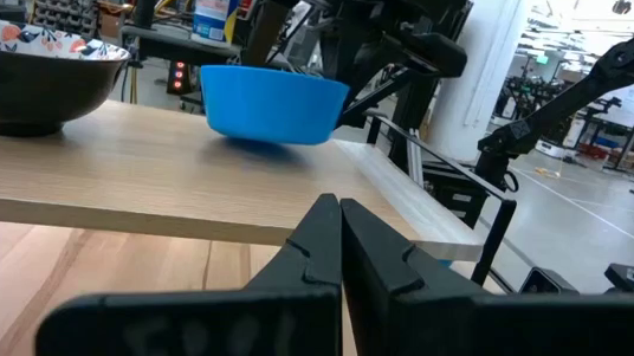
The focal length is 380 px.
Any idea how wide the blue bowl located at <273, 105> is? about 5 cm
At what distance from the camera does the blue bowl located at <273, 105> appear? about 26 cm
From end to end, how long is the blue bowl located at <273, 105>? about 10 cm
